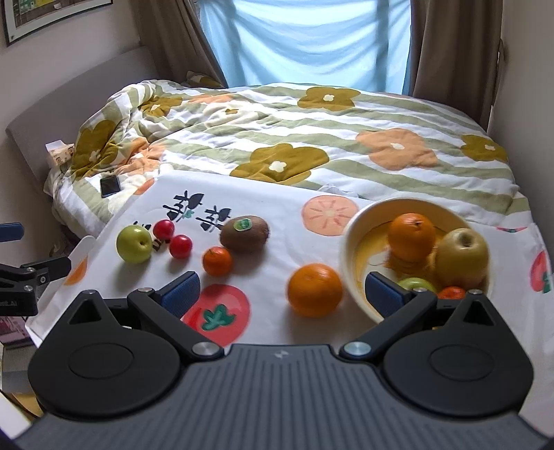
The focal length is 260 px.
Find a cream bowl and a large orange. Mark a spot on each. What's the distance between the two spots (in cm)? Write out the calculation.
Cream bowl: at (350, 252), depth ≈ 28.6 cm
Large orange: at (315, 290), depth ≈ 23.7 cm
Offset in the image plane ≈ 5.5 cm
Depth offset = 28.6 − 23.7 = 4.9 cm
Total distance = √(offset in the image plane² + depth offset²) = √(5.5² + 4.9²) = 7.4 cm
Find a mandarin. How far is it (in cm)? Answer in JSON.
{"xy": [452, 293], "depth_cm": 21.5}
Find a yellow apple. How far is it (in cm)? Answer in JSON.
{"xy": [462, 258], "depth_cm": 22.1}
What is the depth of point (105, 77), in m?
1.060
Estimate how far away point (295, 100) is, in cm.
112.4
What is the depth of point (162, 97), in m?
1.239
